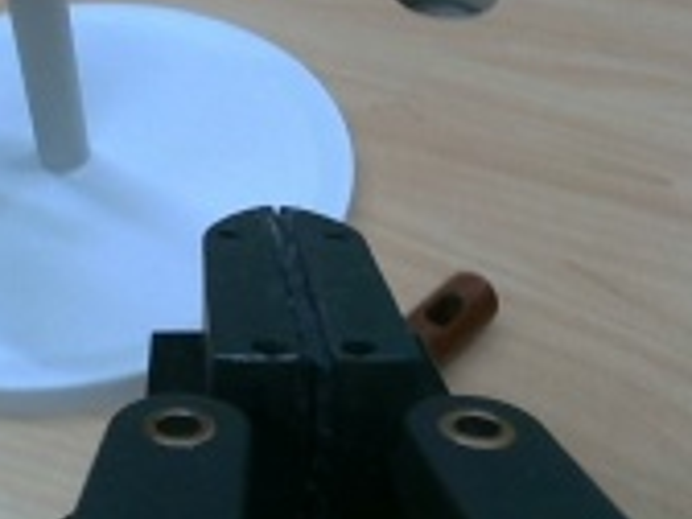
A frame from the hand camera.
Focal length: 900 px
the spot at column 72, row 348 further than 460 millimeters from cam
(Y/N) N
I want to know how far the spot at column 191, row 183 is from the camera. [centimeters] about 30.8 centimeters
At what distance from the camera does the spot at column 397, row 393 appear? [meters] about 0.084 meters
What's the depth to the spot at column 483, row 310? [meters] about 0.277 meters
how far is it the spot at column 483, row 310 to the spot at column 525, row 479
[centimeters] about 21.0 centimeters
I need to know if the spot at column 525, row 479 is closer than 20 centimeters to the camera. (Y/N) Y
